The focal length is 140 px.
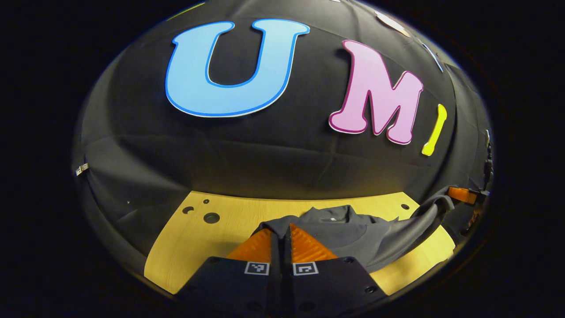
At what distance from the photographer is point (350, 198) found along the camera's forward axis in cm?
53.1

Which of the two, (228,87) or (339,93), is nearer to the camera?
(228,87)

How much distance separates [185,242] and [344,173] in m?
0.535

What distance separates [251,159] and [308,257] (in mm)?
317

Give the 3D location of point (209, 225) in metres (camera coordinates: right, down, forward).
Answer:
(-0.217, 0.216, 0.344)

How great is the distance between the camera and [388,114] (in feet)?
0.972

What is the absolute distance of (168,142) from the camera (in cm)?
30.3

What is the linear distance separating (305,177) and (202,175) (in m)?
0.325

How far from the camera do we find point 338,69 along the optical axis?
0.242 metres

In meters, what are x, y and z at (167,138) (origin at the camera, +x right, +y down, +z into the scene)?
(-0.317, -0.072, 0.294)

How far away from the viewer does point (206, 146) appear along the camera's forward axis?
0.329 m

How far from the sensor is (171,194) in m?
0.425

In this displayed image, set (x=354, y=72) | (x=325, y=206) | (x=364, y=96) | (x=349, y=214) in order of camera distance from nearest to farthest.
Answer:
(x=354, y=72) → (x=364, y=96) → (x=349, y=214) → (x=325, y=206)

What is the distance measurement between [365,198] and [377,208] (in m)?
0.081

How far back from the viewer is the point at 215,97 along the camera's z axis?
0.818ft

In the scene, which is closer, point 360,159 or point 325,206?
point 360,159

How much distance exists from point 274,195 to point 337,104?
1.243ft

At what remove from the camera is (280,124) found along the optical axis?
12.27 inches

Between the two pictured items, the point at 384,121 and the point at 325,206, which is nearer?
the point at 384,121

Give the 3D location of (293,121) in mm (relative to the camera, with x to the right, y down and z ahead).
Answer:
(28, -103, 310)

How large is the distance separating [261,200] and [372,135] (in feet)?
1.460

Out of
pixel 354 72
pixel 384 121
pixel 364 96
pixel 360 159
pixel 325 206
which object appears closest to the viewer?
pixel 354 72

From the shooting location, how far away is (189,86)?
0.223 metres
